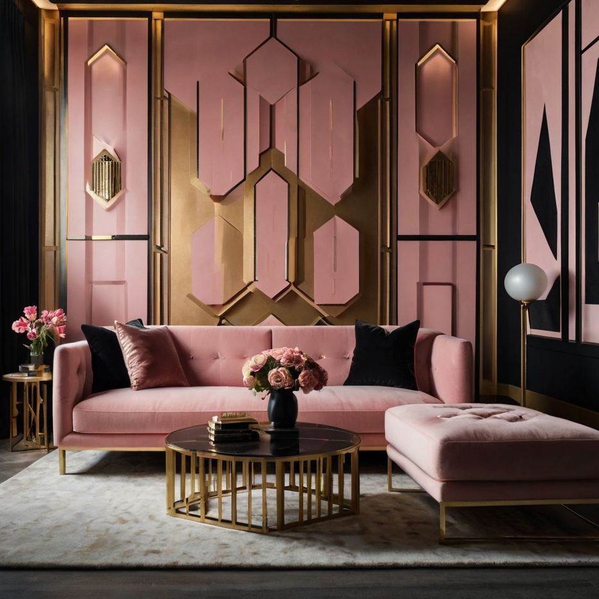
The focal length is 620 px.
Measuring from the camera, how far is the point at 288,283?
509 centimetres

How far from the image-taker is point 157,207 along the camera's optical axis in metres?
5.10

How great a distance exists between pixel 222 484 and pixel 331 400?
76 cm

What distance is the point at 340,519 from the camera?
2584 mm

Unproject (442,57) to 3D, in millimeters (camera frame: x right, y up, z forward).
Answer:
(1191, 2011, 5147)

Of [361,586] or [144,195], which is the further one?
[144,195]

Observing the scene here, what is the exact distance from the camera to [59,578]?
2029 millimetres

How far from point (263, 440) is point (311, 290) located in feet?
8.40

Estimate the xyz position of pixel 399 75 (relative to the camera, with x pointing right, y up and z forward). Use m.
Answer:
(0.83, 1.86, 5.12)

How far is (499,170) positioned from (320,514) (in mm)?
3573

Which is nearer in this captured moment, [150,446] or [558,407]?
[150,446]

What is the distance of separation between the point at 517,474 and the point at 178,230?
140 inches

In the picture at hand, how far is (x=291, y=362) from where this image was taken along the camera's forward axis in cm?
273

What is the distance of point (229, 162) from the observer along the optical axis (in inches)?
200

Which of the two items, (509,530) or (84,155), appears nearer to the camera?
(509,530)

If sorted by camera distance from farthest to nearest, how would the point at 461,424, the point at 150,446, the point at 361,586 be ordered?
1. the point at 150,446
2. the point at 461,424
3. the point at 361,586

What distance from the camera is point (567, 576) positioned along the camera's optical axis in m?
2.07

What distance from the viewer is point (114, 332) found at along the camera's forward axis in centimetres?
384

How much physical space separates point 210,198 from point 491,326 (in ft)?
8.41

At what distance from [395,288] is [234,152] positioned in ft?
5.68

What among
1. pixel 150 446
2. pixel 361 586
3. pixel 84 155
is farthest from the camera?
pixel 84 155

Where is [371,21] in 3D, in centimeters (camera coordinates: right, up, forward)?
(60, 230, 511)

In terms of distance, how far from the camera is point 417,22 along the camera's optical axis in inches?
202
